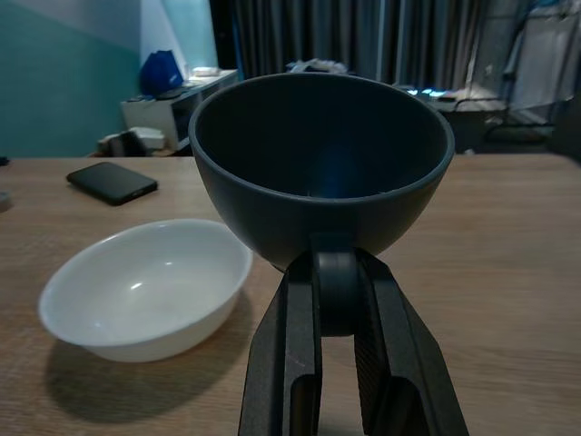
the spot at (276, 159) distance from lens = 16.8 centimeters
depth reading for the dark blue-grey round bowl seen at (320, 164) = 17.4 centimeters
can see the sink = No
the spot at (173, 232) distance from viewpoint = 32.3 centimeters
